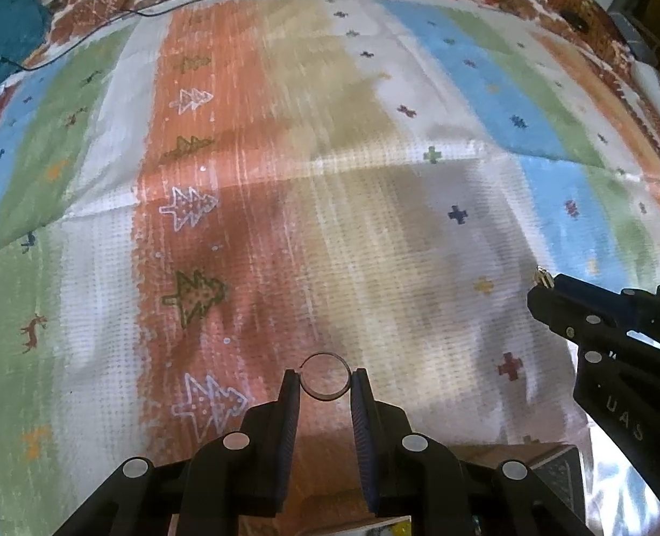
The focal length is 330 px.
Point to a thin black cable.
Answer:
(140, 13)

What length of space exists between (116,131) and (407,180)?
0.872 feet

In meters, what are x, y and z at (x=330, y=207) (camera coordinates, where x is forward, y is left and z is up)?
(0.228, 0.000, 0.042)

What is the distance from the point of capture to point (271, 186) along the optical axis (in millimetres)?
231

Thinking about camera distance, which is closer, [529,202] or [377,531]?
[377,531]

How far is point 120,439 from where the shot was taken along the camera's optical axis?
0.477ft

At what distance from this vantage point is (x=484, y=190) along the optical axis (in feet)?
0.81

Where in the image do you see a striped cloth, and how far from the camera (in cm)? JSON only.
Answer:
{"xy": [372, 188], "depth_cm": 23.7}

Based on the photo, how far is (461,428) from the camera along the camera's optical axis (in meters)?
0.17

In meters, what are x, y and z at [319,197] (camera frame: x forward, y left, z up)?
(0.230, 0.007, 0.050)

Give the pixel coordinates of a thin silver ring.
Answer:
[325,377]

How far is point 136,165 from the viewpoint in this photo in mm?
230

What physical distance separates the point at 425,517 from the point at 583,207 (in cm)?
34.2

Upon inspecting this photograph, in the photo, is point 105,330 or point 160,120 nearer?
point 105,330

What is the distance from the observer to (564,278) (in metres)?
0.15

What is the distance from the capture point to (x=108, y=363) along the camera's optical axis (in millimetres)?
165

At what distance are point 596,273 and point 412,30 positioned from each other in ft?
1.25

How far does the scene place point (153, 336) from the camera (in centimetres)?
17.7

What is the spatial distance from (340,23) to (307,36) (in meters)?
0.06
